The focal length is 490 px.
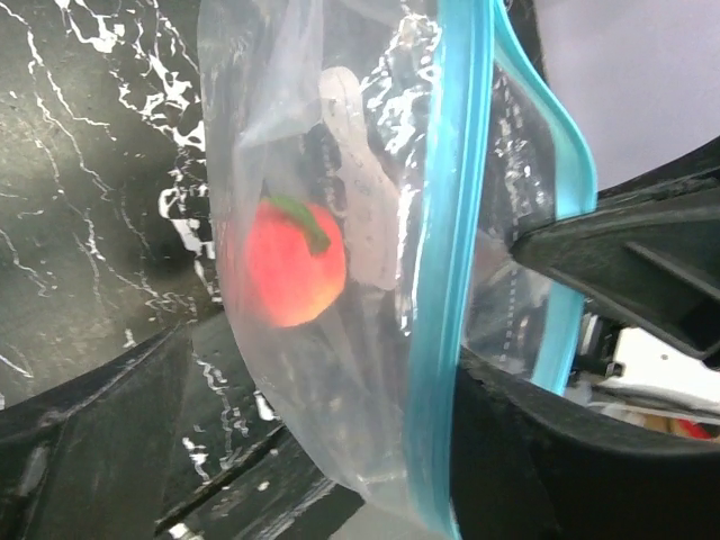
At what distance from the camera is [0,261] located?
26.1cm

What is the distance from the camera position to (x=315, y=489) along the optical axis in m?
0.438

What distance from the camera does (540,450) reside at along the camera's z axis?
0.073m

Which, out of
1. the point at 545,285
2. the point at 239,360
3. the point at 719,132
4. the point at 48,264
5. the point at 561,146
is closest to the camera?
the point at 561,146

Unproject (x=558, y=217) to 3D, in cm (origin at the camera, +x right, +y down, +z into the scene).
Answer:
(7.0, -1.9, 18.2)

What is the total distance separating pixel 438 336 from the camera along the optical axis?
118mm

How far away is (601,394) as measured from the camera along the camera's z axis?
1.566 ft

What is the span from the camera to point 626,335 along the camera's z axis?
476 millimetres

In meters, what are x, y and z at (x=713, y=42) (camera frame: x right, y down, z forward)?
(0.382, -0.248, 0.568)

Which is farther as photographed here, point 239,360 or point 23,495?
point 239,360

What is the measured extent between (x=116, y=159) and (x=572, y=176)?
0.875 ft

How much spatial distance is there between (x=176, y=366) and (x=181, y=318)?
224mm

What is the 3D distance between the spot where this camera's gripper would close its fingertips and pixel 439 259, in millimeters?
54

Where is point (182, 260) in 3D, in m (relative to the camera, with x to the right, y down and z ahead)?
(-0.127, -0.007, 0.338)

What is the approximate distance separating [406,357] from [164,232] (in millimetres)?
257

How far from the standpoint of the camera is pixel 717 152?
186mm

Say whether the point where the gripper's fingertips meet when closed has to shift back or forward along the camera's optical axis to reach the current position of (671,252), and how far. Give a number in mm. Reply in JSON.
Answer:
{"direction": "forward", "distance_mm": 32}

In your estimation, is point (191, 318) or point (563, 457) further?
point (191, 318)

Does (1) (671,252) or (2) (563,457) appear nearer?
(2) (563,457)

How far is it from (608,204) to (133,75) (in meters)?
0.286

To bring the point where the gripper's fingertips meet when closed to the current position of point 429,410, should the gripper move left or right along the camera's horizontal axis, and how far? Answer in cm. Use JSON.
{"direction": "right", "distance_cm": 3.4}

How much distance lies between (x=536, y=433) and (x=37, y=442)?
0.072 meters

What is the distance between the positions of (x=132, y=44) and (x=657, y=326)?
329mm

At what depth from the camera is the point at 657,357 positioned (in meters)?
0.466

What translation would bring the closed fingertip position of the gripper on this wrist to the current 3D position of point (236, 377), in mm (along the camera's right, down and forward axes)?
(-80, 65, 227)

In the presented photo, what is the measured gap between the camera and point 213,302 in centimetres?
35.7

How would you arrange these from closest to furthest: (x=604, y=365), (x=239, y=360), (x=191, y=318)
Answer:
(x=191, y=318) < (x=239, y=360) < (x=604, y=365)
